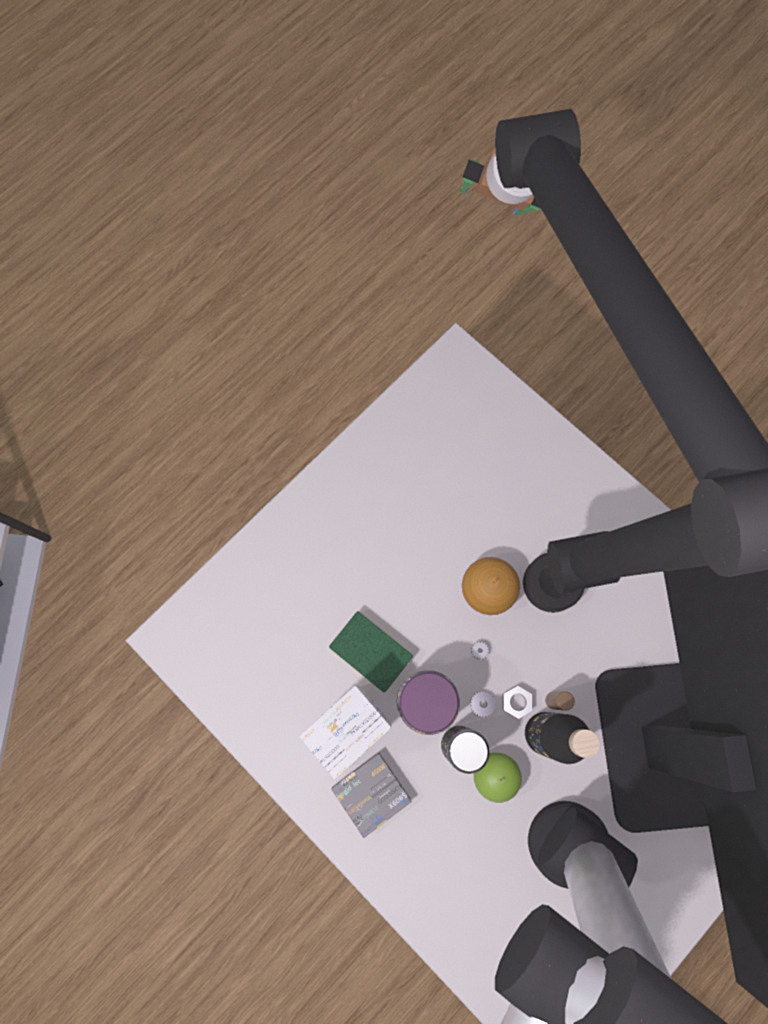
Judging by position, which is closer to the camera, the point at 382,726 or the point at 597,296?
the point at 597,296

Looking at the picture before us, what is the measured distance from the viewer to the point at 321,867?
161.3 centimetres

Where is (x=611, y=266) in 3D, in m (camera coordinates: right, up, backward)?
(0.188, 0.203, -0.630)

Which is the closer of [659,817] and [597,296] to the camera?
[597,296]

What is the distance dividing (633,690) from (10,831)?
1.35 meters

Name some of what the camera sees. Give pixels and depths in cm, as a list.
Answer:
- nut (526,698): 107.3 cm
- cylinder (560,700): 101.8 cm

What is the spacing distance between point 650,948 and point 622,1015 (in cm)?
12.6

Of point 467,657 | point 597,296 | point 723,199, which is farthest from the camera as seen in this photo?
point 723,199

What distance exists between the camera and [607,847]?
90.9 centimetres

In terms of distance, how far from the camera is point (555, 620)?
1118mm

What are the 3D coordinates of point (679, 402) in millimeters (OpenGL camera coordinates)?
(210, 78, -544)

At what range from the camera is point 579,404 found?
1.85 m

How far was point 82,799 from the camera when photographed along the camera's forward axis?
164.9 cm

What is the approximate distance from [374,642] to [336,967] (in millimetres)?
896

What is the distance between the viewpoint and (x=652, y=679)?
1.09 m

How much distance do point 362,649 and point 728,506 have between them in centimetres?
68.6

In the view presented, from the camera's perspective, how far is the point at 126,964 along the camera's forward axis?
1573 mm

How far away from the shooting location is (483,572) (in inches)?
41.81
